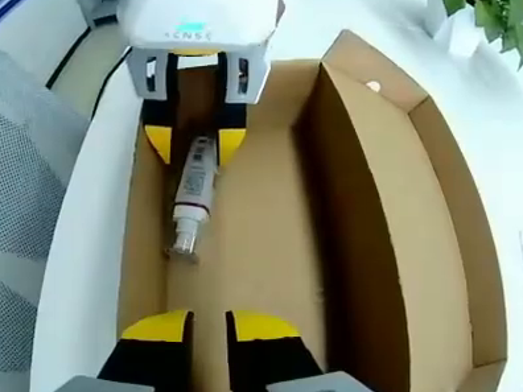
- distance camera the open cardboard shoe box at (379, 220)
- Around 6.4 in
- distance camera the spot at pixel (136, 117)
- Around 11.8 in
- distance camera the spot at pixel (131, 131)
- Around 11.4 in
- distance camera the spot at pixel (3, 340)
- Around 6.2 in
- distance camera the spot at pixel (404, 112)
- Around 11.4 in
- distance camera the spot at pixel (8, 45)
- Around 35.9 in
